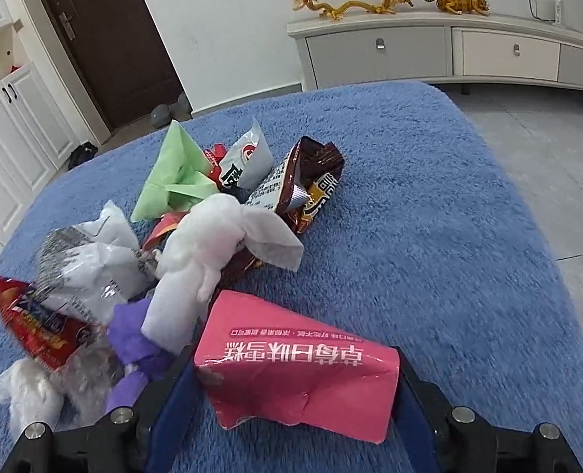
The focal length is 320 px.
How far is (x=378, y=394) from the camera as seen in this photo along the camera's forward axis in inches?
3.37

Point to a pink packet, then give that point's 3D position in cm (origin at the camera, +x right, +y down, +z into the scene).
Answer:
(297,376), at (0.2, 4.2, 9.0)

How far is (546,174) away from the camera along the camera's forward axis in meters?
0.800

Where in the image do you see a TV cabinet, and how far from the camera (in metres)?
(452, 49), 1.018 metres

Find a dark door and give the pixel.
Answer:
(105, 13)

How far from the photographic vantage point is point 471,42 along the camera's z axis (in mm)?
981

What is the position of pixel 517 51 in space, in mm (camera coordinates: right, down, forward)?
(974, -846, 954)

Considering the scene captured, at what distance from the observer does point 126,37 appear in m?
1.643

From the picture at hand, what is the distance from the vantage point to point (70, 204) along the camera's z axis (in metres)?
0.307

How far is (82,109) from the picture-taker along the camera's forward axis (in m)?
1.828

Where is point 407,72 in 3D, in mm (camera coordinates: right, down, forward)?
(463, -677, 1116)

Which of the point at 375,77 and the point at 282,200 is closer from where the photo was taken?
the point at 282,200

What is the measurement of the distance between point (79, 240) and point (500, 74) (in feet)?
5.120

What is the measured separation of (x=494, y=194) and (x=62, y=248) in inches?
9.47

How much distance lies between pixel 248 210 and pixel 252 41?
1481 mm

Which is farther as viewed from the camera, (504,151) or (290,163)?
(504,151)

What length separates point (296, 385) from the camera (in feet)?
0.298

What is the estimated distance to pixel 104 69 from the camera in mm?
1789

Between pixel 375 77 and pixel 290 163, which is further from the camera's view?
pixel 375 77
